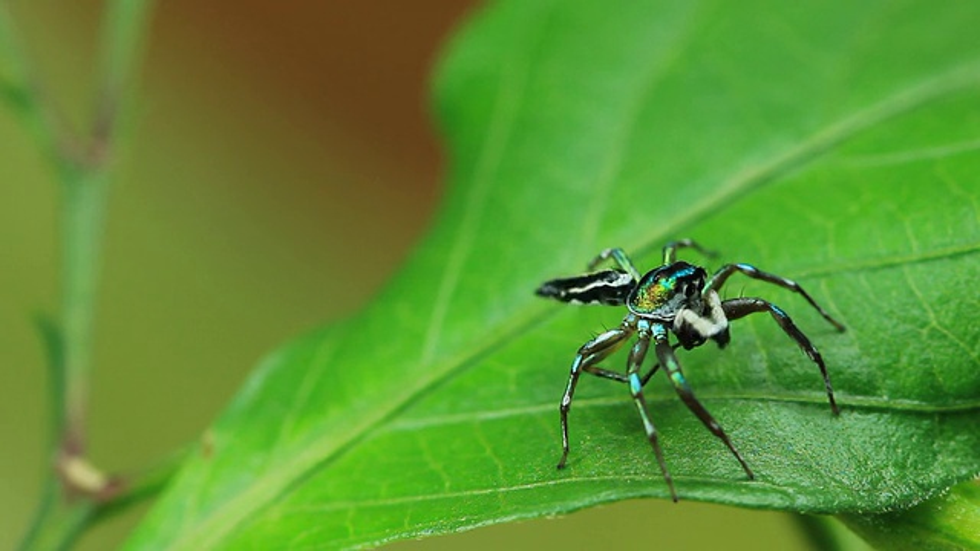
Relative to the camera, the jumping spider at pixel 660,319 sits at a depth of 5.8 cm.
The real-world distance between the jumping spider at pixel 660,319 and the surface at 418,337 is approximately 0.9 cm.
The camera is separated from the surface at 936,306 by 4.9 cm.
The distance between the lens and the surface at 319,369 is 5.9 cm.
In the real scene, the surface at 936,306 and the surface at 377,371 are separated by 2.0 cm, point to point.
